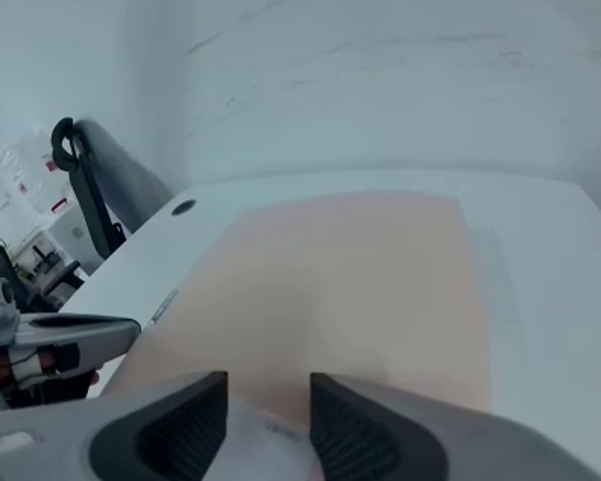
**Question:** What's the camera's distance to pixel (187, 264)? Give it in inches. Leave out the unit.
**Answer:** 13.4

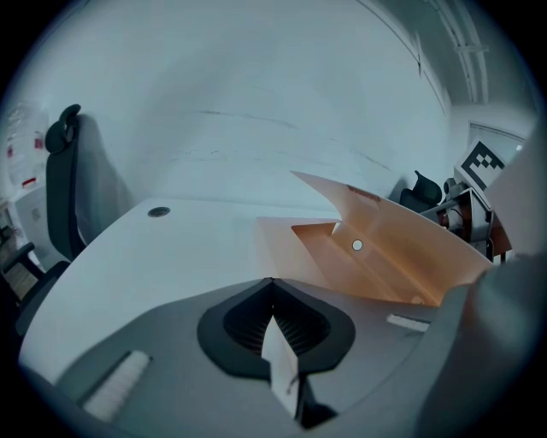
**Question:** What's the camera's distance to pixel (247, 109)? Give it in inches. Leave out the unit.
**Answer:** 14.0

